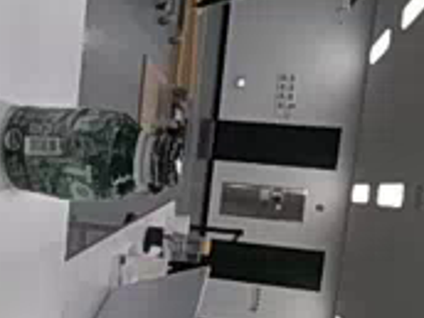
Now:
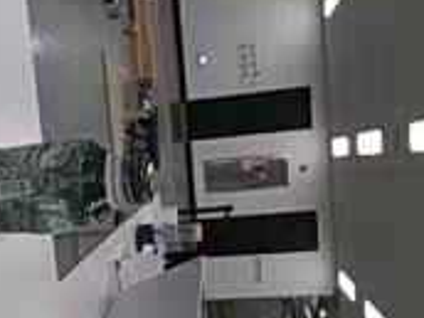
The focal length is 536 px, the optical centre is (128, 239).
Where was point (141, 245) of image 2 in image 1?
[149, 246]
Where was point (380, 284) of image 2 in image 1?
out of view
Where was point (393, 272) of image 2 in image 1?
out of view
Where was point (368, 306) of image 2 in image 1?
out of view
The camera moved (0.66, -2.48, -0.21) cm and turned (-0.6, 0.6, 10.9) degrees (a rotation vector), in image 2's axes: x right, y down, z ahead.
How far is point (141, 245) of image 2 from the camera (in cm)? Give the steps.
Same point in image 1: (149, 246)
Lens distortion: small
Without the rotation = (149, 246) rotated by (0.6, -0.6, -10.9) degrees = (144, 237)
Parallax in y = 237 - 245 = -8 px, too small to triangulate
Estimated depth ≈ 180.9 cm
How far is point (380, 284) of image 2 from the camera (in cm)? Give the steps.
Same point in image 1: out of view, so can't triangulate
Estimated depth ≈ 720.3 cm
